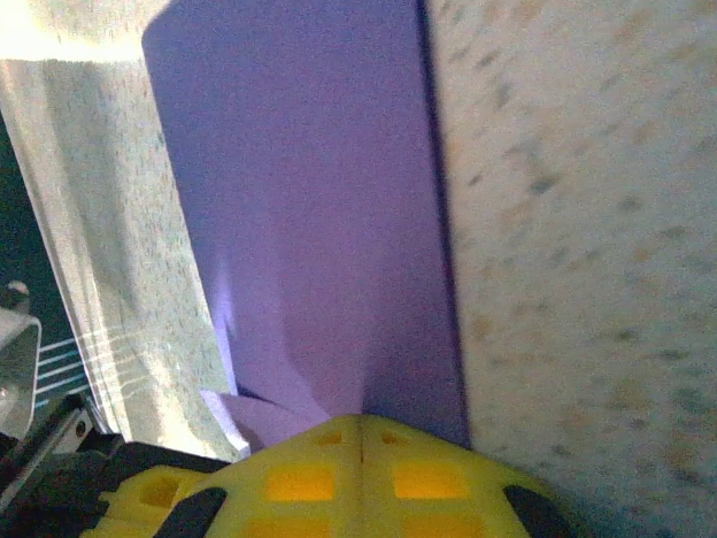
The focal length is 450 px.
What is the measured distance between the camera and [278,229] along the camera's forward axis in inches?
3.52

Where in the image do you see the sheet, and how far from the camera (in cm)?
(309, 198), 8.0 cm

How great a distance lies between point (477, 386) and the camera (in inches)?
2.72

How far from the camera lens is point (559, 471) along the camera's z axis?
0.062 meters

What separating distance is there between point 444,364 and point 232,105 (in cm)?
6.5

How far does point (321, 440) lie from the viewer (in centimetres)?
7.9

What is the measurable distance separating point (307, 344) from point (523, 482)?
0.048m

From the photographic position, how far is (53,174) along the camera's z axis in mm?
349

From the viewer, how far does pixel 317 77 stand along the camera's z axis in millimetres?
73

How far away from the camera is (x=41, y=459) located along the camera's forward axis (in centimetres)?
14.2

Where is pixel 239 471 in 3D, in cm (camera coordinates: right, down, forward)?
(-1.8, 3.1, 6.7)

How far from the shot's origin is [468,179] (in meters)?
0.061

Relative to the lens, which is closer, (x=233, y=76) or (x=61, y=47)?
(x=233, y=76)

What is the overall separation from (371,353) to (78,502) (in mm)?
105

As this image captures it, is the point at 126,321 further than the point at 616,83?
Yes

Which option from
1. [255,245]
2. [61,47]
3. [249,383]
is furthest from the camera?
[61,47]

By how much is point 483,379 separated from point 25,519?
0.133m

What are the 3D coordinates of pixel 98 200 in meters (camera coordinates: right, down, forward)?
(-0.143, -0.037, 0.244)
